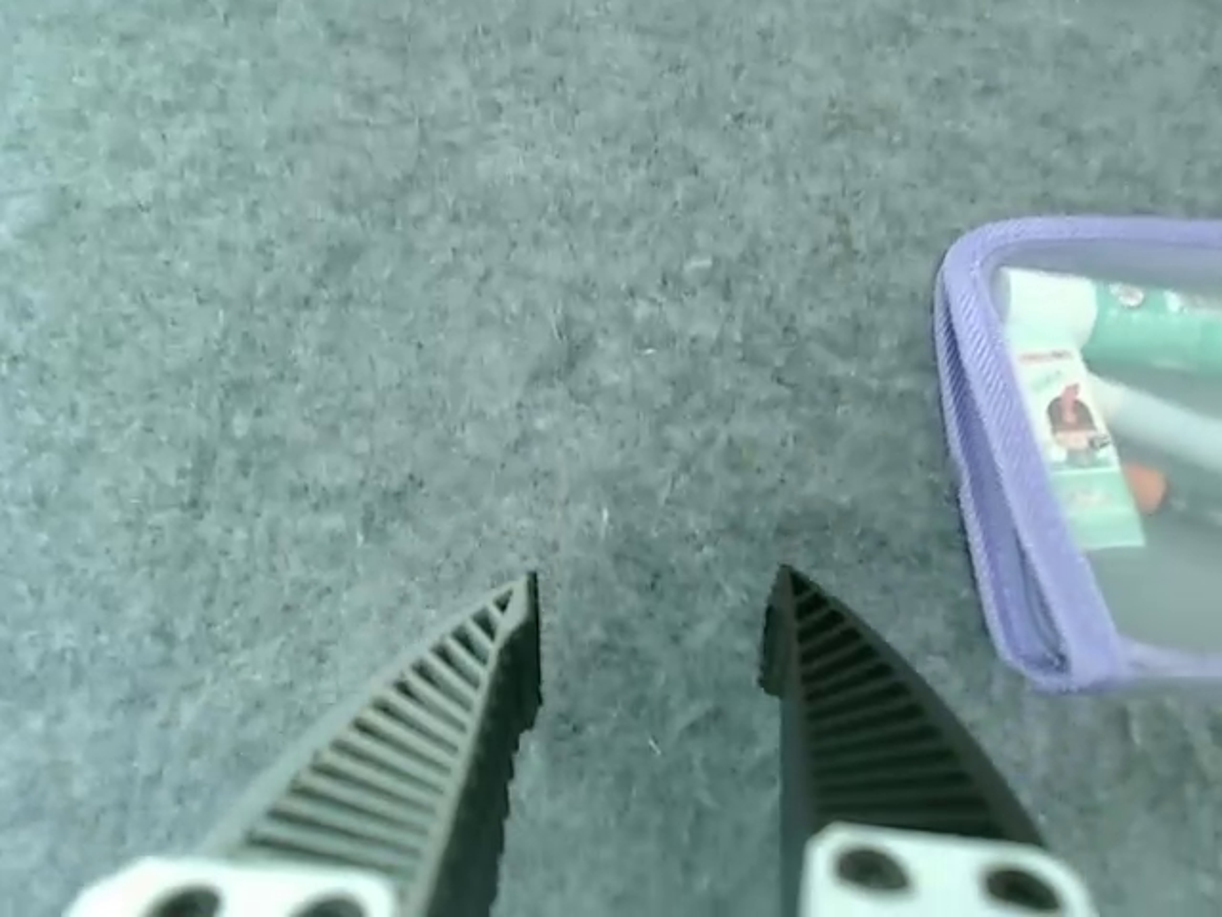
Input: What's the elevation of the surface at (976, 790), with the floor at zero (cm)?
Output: Approx. 9.6 centimetres.
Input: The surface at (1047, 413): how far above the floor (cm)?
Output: Approx. 1.8 centimetres.
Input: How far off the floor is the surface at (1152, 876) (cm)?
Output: Approx. 0.0 centimetres.
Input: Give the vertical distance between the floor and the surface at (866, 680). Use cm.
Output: Approx. 8.1 centimetres.
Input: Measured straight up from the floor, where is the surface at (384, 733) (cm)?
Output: Approx. 8.4 centimetres.
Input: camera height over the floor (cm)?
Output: Approx. 18.5 centimetres.
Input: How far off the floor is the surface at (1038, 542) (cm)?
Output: Approx. 2.8 centimetres.
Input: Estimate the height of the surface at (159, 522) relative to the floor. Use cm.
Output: Approx. 0.0 centimetres.
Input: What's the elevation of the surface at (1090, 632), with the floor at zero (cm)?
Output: Approx. 3.2 centimetres.
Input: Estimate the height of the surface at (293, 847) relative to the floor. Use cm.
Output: Approx. 9.6 centimetres.
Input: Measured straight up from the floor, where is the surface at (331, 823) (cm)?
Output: Approx. 9.4 centimetres.
